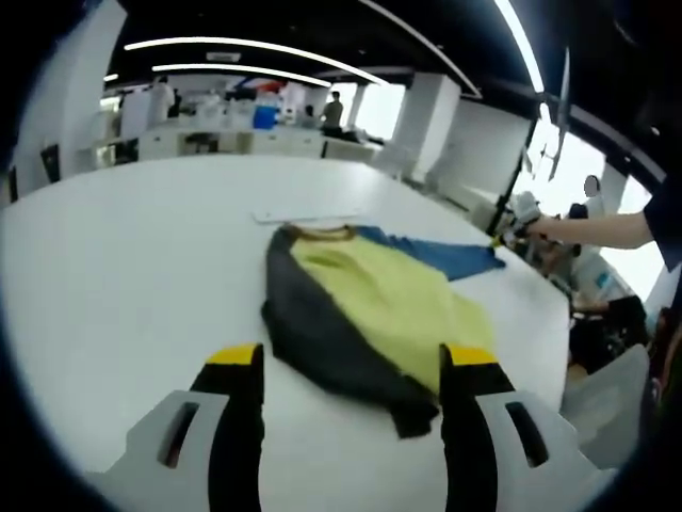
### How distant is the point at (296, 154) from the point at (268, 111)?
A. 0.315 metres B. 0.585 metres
B

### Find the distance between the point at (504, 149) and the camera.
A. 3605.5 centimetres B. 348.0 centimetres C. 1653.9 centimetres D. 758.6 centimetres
B

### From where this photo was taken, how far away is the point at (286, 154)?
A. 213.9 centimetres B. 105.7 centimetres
A

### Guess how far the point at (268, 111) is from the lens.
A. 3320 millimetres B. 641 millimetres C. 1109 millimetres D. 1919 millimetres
D

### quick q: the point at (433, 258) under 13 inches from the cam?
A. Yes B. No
B

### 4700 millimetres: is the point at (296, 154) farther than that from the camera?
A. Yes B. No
B

